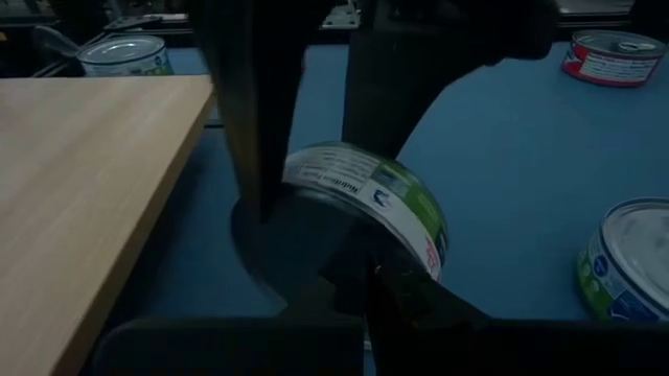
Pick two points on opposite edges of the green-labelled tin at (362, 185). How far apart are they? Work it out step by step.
Actual size ~ 6.2 cm
Edge pixels: (304, 147), (448, 242)
Size in the image = sqrt((448 - 304)**2 + (242 - 147)**2) = 173 px
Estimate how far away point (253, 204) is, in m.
0.11
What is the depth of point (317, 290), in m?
0.07
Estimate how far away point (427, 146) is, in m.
0.27
